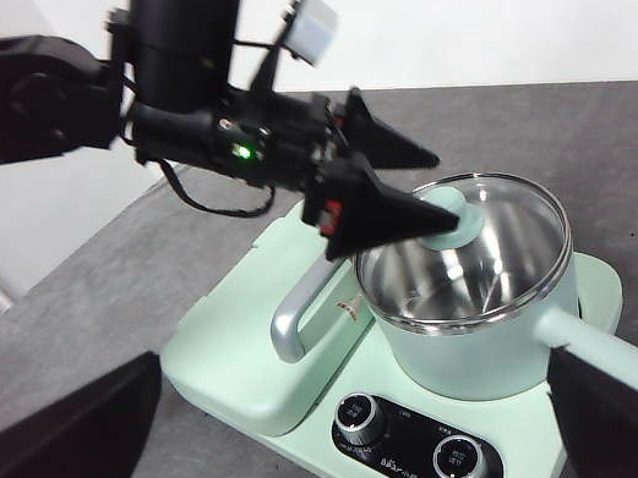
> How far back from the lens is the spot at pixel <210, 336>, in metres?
0.509
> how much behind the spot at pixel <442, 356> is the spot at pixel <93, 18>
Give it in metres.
0.879
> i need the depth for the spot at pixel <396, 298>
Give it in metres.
0.395
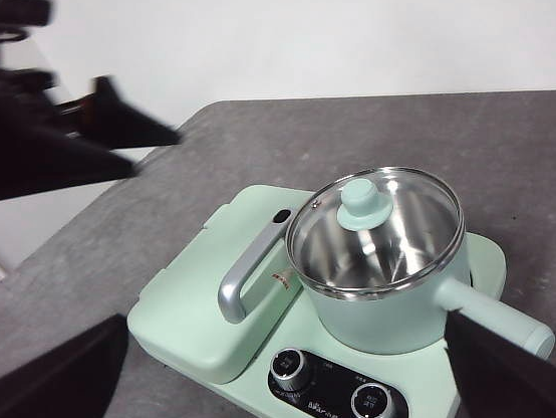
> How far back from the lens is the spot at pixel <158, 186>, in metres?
0.916
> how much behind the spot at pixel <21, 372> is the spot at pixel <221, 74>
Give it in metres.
0.990
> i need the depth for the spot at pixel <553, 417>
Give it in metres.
0.078
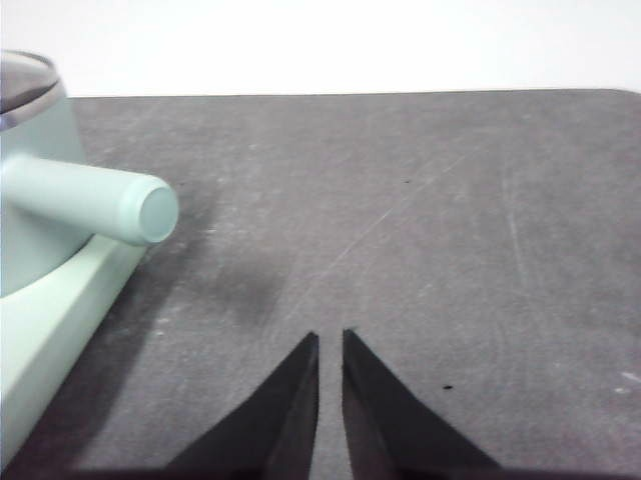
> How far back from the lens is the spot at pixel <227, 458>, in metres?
0.068
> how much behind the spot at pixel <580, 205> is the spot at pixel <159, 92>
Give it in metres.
0.289
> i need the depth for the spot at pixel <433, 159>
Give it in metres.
0.483
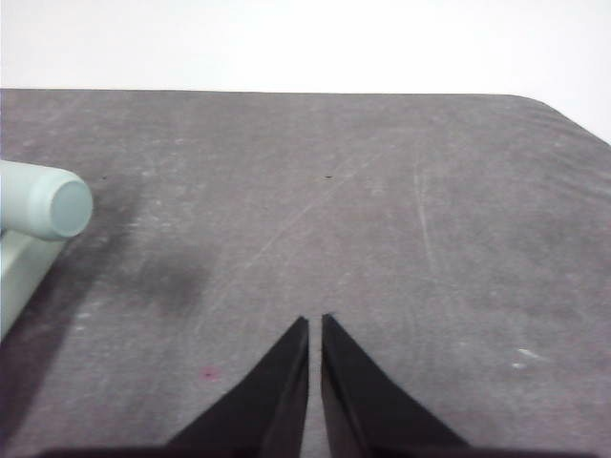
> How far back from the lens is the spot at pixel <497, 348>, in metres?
0.268
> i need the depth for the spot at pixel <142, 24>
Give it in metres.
0.616
